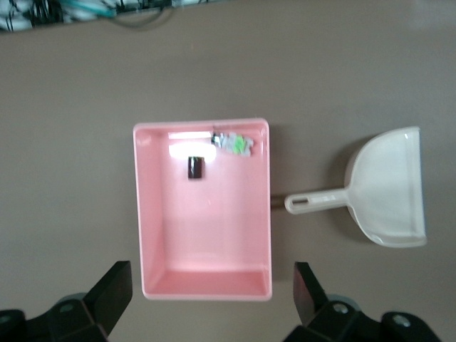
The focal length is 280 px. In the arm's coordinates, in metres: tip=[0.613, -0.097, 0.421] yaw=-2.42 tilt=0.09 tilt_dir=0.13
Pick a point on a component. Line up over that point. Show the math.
Component: at (234, 142)
Where the gripper would land: (240, 195)
Gap right in the picture ≈ -0.012 m
Gap up in the picture ≈ 0.110 m
Picture right, in the arm's axes = (cos(yaw), sin(yaw)) = (cos(-2.42), sin(-2.42)) = (-0.751, -0.661)
Picture up, in the arm's axes = (-sin(yaw), cos(yaw)) = (0.661, -0.751)
Move = gap right * picture right + gap up * picture up = -0.012 * (-0.751, -0.661) + 0.110 * (0.661, -0.751) = (0.082, -0.075) m
Goal = tip + move = (0.613, -0.097) + (0.082, -0.075) = (0.695, -0.172) m
Length of the move = sqrt(0.082^2 + (-0.075)^2) = 0.111 m
Lined up before moving (within 0.02 m)? 0.111 >= 0.02, so no
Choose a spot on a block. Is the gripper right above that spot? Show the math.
Block: at (196, 168)
Where the gripper would land: (240, 195)
Gap right in the picture ≈ -0.092 m
Gap up in the picture ≈ 0.059 m
Picture right, in the arm's axes = (cos(yaw), sin(yaw)) = (cos(-2.42), sin(-2.42)) = (-0.751, -0.661)
Picture up, in the arm's axes = (-sin(yaw), cos(yaw)) = (0.661, -0.751)
Move = gap right * picture right + gap up * picture up = -0.092 * (-0.751, -0.661) + 0.059 * (0.661, -0.751) = (0.108, 0.017) m
Goal = tip + move = (0.613, -0.097) + (0.108, 0.017) = (0.721, -0.080) m
Length of the move = sqrt(0.108^2 + 0.017^2) = 0.109 m
Lined up (within 0.02 m)? 0.109 >= 0.02, so no
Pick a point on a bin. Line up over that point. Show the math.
Bin: at (214, 235)
Where the gripper would land: (240, 195)
Gap right in the picture ≈ -0.059 m
Gap up in the picture ≈ -0.085 m
Picture right, in the arm's axes = (cos(yaw), sin(yaw)) = (cos(-2.42), sin(-2.42)) = (-0.751, -0.661)
Picture up, in the arm's axes = (-sin(yaw), cos(yaw)) = (0.661, -0.751)
Move = gap right * picture right + gap up * picture up = -0.059 * (-0.751, -0.661) + (-0.085) * (0.661, -0.751) = (-0.012, 0.103) m
Goal = tip + move = (0.613, -0.097) + (-0.012, 0.103) = (0.601, 0.006) m
Length of the move = sqrt((-0.012)^2 + 0.103^2) = 0.104 m
Lined up before moving (within 0.02 m)? 0.104 >= 0.02, so no
